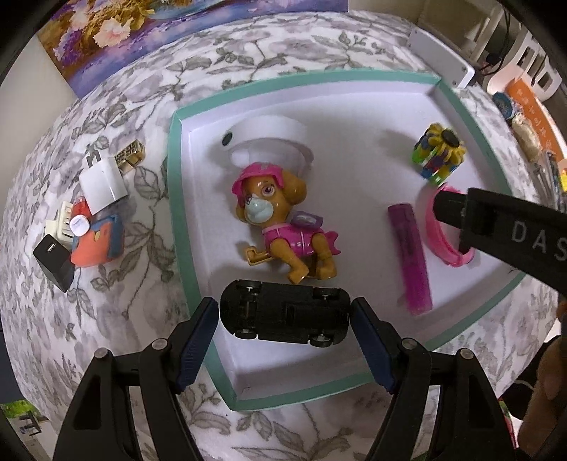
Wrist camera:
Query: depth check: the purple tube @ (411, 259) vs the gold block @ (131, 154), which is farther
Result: the gold block
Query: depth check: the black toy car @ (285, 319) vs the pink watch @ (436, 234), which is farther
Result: the pink watch
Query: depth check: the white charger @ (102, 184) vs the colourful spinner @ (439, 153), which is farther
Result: the white charger
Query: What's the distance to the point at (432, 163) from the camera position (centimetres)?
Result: 13.3cm
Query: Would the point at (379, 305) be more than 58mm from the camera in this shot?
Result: yes
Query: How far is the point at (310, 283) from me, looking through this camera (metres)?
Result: 0.142m
